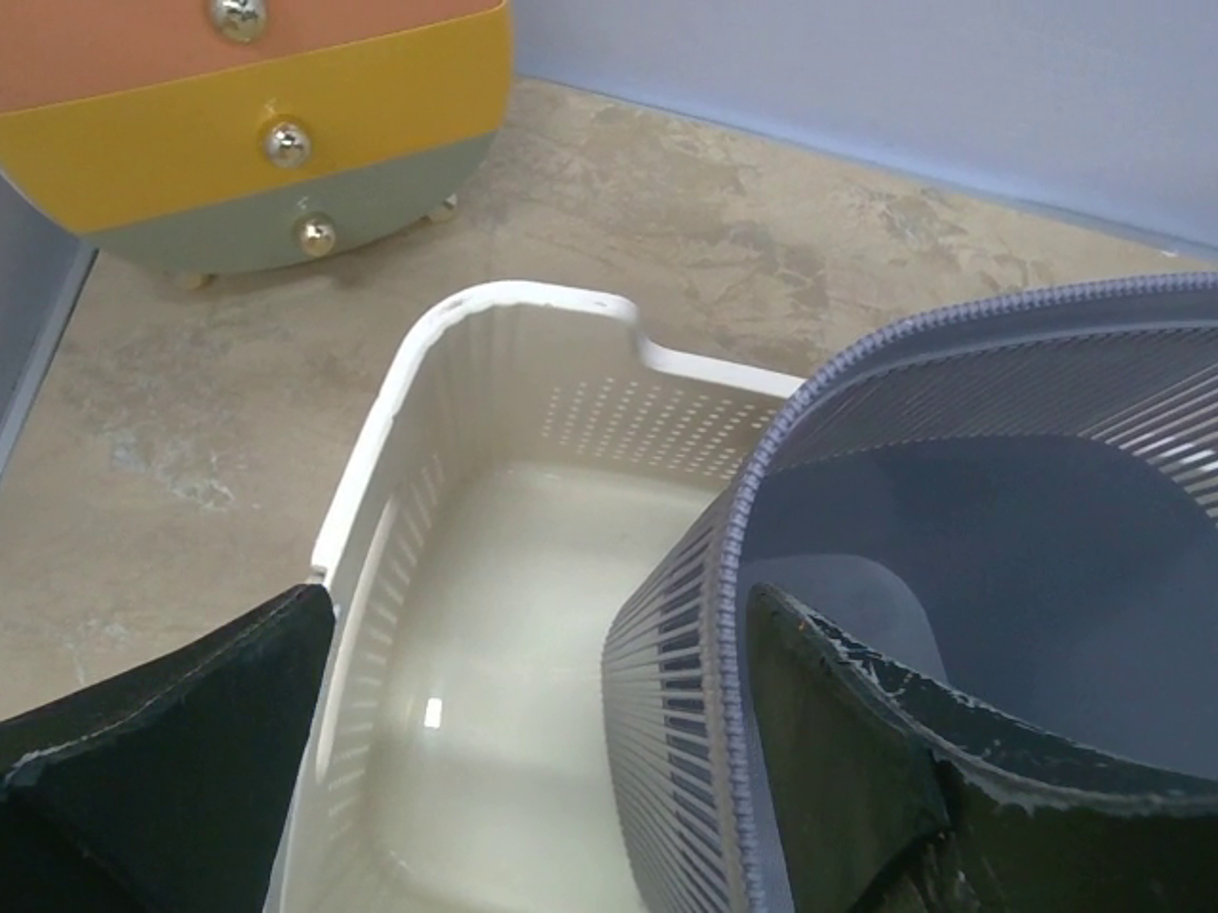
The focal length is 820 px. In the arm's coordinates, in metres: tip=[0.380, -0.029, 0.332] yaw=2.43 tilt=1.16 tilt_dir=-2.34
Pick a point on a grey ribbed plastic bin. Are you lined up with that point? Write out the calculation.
Grey ribbed plastic bin: at (1055, 489)
Spot straight below the gripper: (489, 689)
Gap right in the picture ≈ 0.220 m
Gap up in the picture ≈ 0.071 m
Picture right, in the arm's axes = (cos(yaw), sin(yaw)) = (cos(2.43), sin(2.43)) = (-0.757, 0.653)
Picture up, in the arm's axes = (-sin(yaw), cos(yaw)) = (-0.653, -0.757)
Move = gap right × picture right + gap up × picture up = 0.220 × (-0.757, 0.653) + 0.071 × (-0.653, -0.757) = (-0.213, 0.090) m
Goal = tip + move = (0.380, -0.029) + (-0.213, 0.090) = (0.167, 0.061) m
Length of the move = √((-0.213)² + 0.090²) = 0.231 m
Lined up (within 0.02 m)? 0.231 ≥ 0.02, so no
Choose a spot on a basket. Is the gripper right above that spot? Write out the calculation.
Basket: at (556, 438)
Spot straight below the gripper: (489, 689)
Gap right in the picture ≈ 0.028 m
Gap up in the picture ≈ 0.125 m
Picture right, in the arm's axes = (cos(yaw), sin(yaw)) = (cos(2.43), sin(2.43)) = (-0.757, 0.653)
Picture up, in the arm's axes = (-sin(yaw), cos(yaw)) = (-0.653, -0.757)
Move = gap right × picture right + gap up × picture up = 0.028 × (-0.757, 0.653) + 0.125 × (-0.653, -0.757) = (-0.103, -0.076) m
Goal = tip + move = (0.380, -0.029) + (-0.103, -0.076) = (0.277, -0.105) m
Length of the move = √((-0.103)² + (-0.076)²) = 0.128 m
Lined up (within 0.02 m)? 0.128 ≥ 0.02, so no
